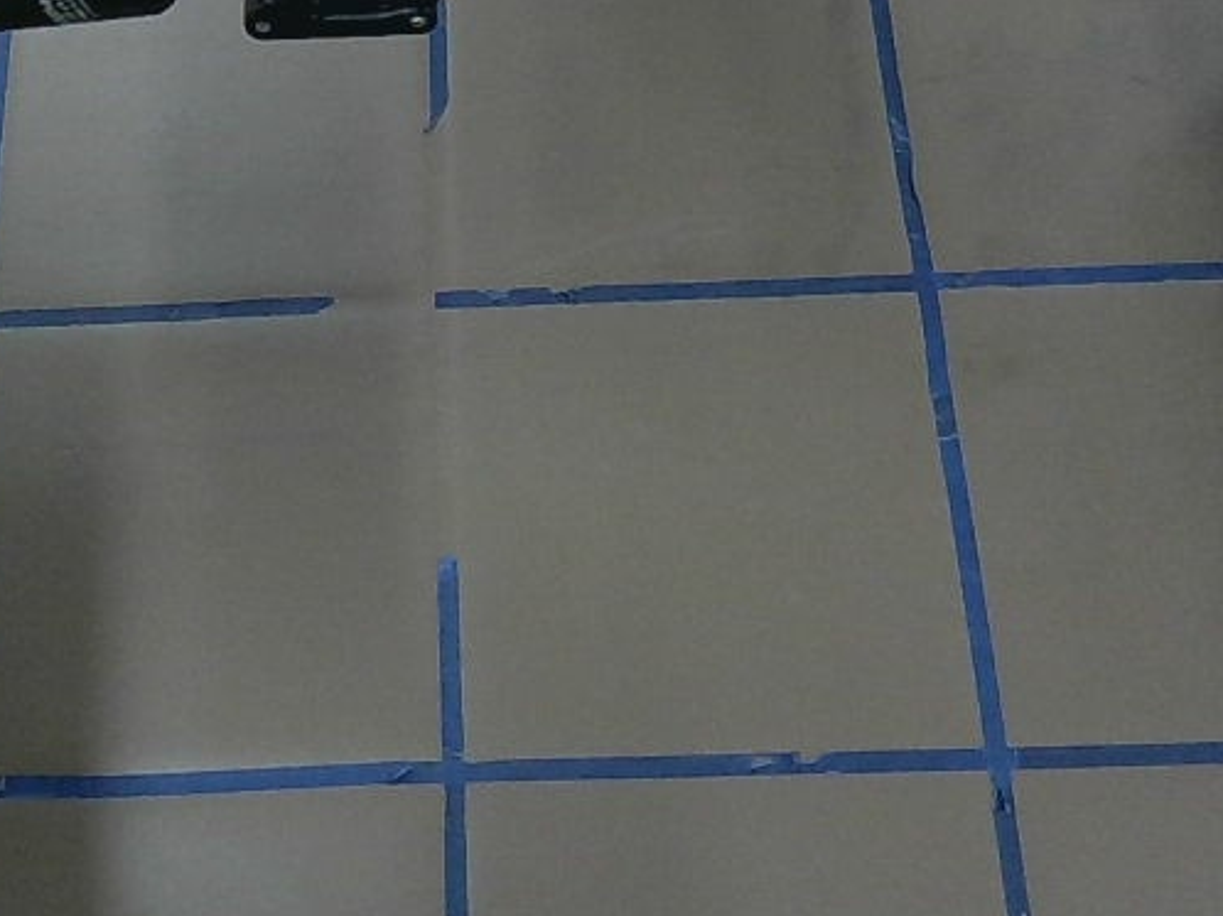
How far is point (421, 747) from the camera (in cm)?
79.0
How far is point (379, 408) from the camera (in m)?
0.863
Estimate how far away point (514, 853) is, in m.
0.770
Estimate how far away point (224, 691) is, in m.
0.805
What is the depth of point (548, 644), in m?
0.807
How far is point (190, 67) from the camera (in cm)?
95.1
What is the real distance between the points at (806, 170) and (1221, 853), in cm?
37.8
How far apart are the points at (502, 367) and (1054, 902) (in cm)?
35.0
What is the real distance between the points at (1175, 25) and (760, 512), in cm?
36.5
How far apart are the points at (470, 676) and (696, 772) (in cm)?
11.1
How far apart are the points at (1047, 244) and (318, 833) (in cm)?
46.8
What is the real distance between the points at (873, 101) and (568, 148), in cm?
16.5
